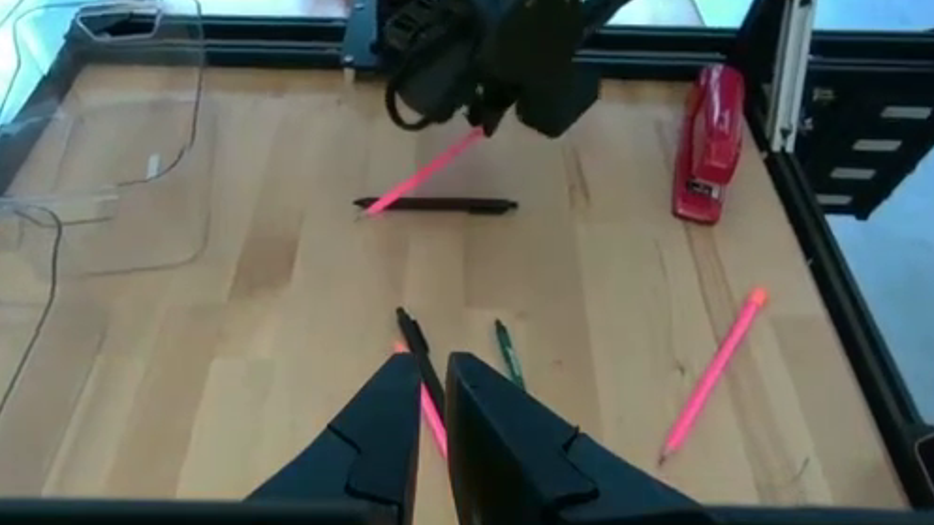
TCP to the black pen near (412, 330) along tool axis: 32.5cm.
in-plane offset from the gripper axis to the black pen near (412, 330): 1.5cm to the right; 13.9cm down.
